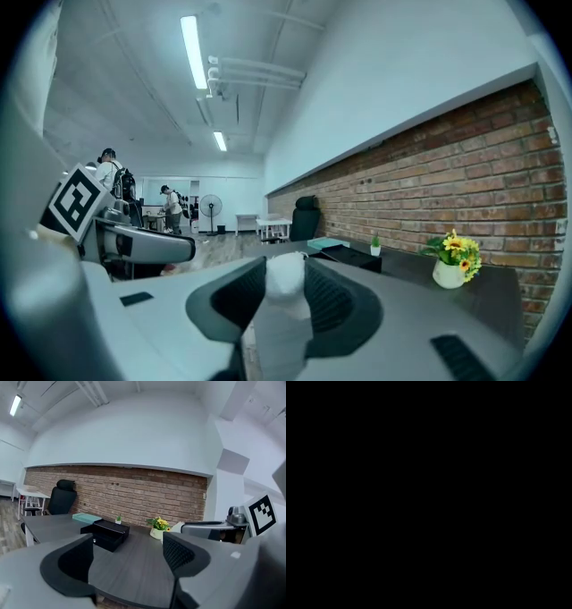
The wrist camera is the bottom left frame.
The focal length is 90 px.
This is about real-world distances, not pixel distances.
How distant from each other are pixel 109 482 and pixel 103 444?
53.6 cm

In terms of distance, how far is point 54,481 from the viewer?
125.4 centimetres

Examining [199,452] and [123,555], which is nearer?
[123,555]

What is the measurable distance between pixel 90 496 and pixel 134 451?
2.793 ft

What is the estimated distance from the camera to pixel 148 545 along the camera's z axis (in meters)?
0.563

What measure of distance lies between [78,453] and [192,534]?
5.217 ft

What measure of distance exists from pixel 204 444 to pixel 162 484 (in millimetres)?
731

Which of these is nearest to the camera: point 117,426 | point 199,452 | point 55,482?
point 199,452

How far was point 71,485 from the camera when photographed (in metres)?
1.038

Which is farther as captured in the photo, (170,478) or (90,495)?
(90,495)

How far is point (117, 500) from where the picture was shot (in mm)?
1047

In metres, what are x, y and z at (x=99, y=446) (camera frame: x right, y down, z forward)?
(-0.597, -0.684, 1.016)

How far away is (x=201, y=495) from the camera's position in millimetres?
953

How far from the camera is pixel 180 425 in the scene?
3.021 ft

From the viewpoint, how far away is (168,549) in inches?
3.27

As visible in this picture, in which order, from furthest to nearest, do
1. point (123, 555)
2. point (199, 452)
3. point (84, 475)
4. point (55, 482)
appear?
point (55, 482)
point (84, 475)
point (199, 452)
point (123, 555)

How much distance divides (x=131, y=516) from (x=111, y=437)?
3.534 feet

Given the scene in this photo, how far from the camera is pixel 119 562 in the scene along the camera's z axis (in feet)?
1.083

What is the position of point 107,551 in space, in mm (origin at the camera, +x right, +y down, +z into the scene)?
(-177, 299, 389)

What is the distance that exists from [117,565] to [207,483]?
3.870 feet

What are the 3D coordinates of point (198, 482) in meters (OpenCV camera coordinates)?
(0.669, -0.144, 0.971)

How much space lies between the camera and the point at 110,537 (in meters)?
0.534
